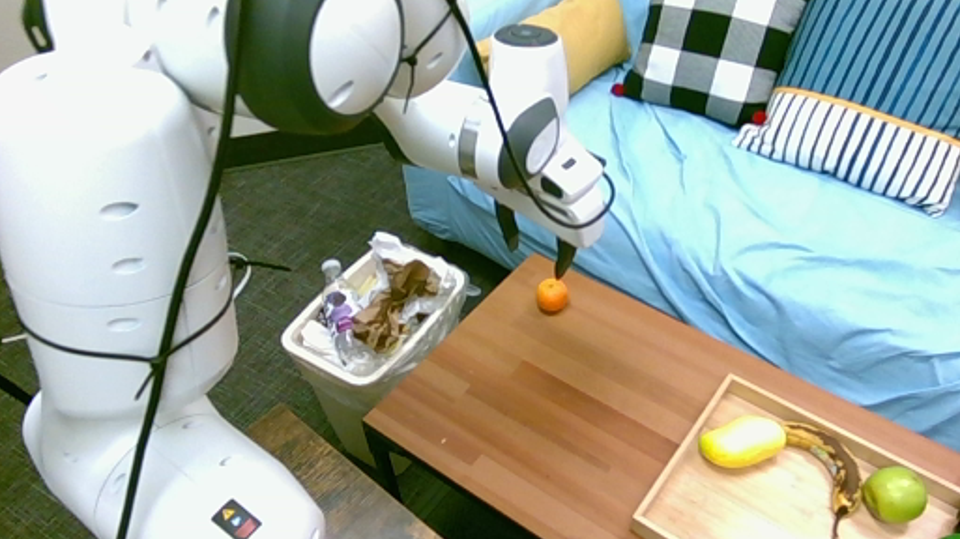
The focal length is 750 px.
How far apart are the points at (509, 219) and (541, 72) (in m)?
0.291
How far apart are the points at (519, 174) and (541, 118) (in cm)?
6.3
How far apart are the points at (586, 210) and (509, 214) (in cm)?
16.4
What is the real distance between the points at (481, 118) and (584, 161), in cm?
17.1
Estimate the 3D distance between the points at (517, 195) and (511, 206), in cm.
4.9
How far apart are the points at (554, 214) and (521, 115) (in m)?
0.198
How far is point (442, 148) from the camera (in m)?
0.791
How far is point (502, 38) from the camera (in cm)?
79.8
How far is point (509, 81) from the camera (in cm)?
77.9
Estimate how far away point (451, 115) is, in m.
0.782
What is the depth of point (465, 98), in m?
0.791
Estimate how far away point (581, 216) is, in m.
0.902
